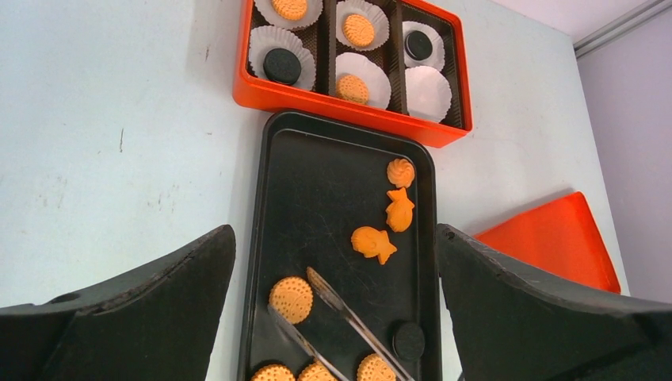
Write the position of the orange cookie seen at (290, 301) relative to the camera as x, y, z, in millimeters, using the axes x right, y down, z forward.
Answer: -50, 115, 360
